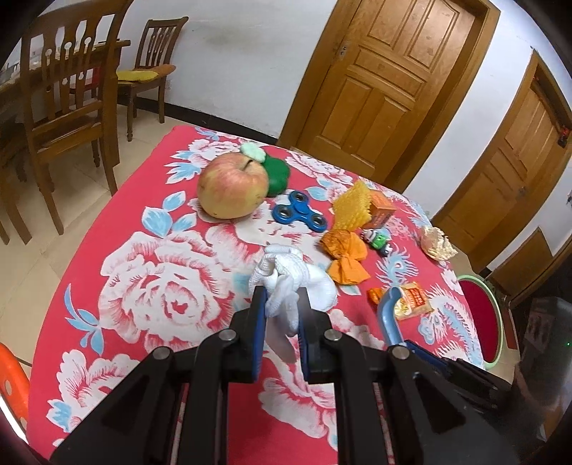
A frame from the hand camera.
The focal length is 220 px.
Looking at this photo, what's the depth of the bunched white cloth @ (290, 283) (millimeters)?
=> About 116 mm.
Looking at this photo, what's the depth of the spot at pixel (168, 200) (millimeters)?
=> About 228 mm.
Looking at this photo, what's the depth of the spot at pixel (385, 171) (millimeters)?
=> About 1573 mm.
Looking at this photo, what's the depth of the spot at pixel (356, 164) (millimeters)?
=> About 1641 mm.
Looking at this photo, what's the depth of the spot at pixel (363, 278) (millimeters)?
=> About 229 mm.
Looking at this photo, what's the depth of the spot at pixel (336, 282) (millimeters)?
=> About 229 mm.
